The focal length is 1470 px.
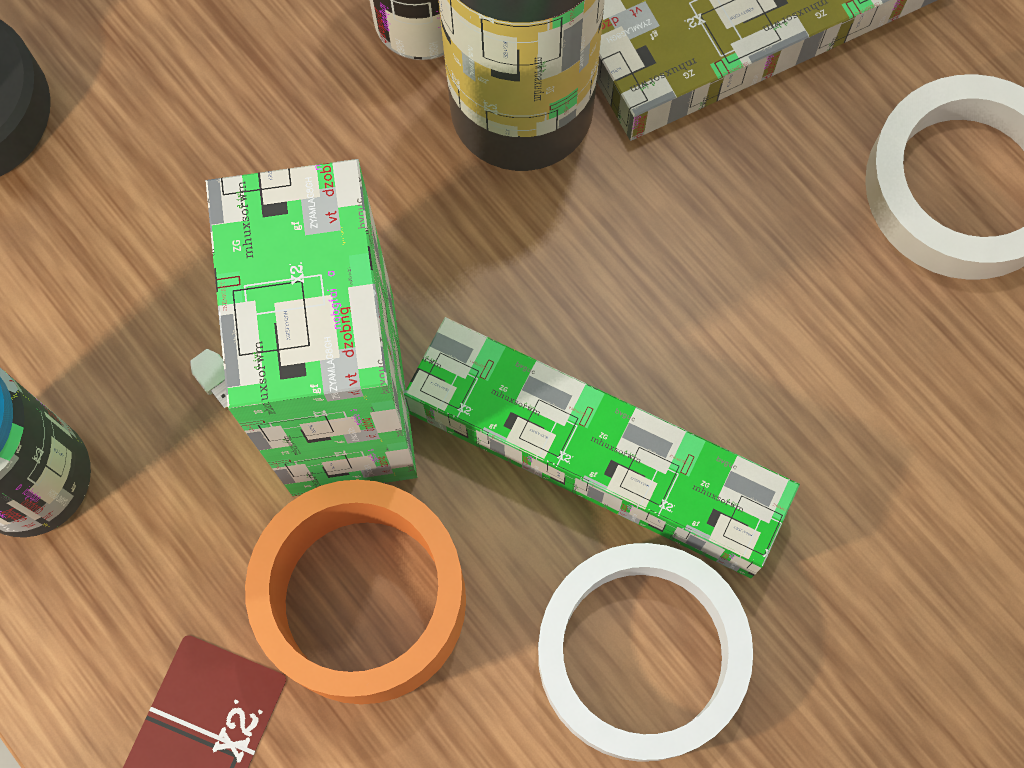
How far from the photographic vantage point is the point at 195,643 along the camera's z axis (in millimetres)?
698

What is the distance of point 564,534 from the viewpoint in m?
0.712

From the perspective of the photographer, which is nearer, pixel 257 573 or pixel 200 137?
pixel 257 573

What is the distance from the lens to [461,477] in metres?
0.721

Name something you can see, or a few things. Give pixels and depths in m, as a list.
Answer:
- box [600,448]: 0.684 m

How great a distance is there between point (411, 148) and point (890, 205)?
24.7cm

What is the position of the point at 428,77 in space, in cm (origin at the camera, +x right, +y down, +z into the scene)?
(-4.4, -16.3, 78.2)

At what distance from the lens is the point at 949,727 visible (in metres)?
0.686

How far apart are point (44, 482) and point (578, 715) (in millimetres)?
263

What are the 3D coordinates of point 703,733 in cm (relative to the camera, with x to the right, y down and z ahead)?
(8.6, 15.8, 66.2)

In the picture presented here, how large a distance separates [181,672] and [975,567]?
38.3cm

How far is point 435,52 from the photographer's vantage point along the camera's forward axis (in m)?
0.775

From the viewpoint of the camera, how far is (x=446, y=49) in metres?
0.694

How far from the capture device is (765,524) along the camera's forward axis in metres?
0.674

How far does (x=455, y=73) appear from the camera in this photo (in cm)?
70.0

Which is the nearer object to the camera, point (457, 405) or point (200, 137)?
point (457, 405)

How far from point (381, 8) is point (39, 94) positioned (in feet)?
0.599
